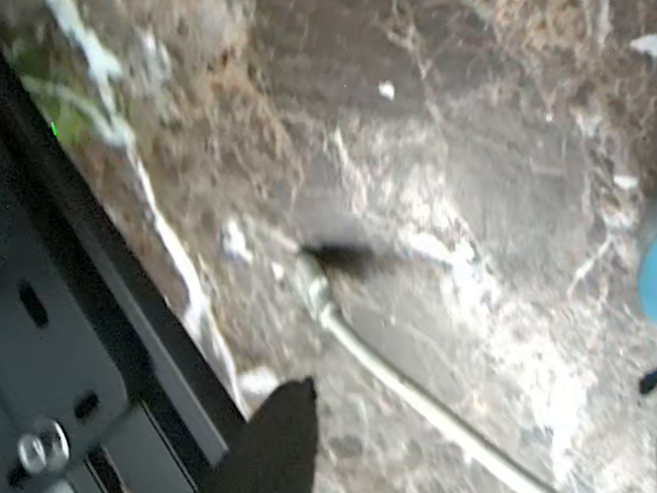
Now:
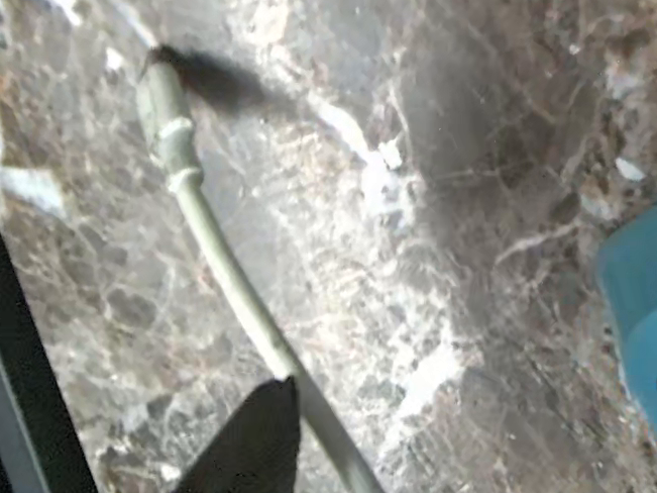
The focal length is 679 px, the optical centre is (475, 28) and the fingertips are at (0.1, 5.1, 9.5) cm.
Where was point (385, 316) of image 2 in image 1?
[512, 374]
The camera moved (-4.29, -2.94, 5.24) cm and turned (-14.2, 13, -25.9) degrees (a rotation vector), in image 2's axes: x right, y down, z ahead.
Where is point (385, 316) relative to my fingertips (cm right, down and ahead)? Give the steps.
Match in image 1: (512, 374)
Lens distortion: small
Corrected for the turn = (512, 374) rotated by (14.2, -13, 25.9) degrees = (253, 144)
Parallax in y = 144 − 316 = -172 px
Pixels from centre = 144 − 28 = 116 px
Depth = (focal length × move down − pixels from centre × move ahead) / parallax = (679 × (-2.94) − 116 × 5.24) / (-172) = (-1996.26 − 607.84) / (-172) = -2604.1 / (-172) = 15.1 cm
Right of the camera ≈ -2.0 cm
Down from the camera ≈ 6.0 cm
Offset = (right, down, depth) − fingertips = (-2.0, 6.0, 15.1) − (0.1, 5.1, 9.5) = (-2.1, 0.9, 5.6) cm
Would the fingertips close on that exact spot? no
